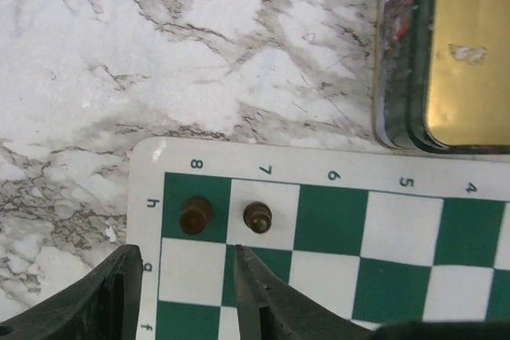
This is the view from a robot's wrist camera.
**How far apart are the fingertips and the board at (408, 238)?**
The separation between the fingertips and the board measures 0.138 meters.

**Please say whether the shallow rectangular gold metal tin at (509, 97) lies to the right of the robot's hand. Return a boolean.**
True

**What is the forward (approach-axis) distance from the jaw tips to the shallow rectangular gold metal tin?**
In the pointing direction, the distance still to close between the jaws and the shallow rectangular gold metal tin is 0.092 meters.

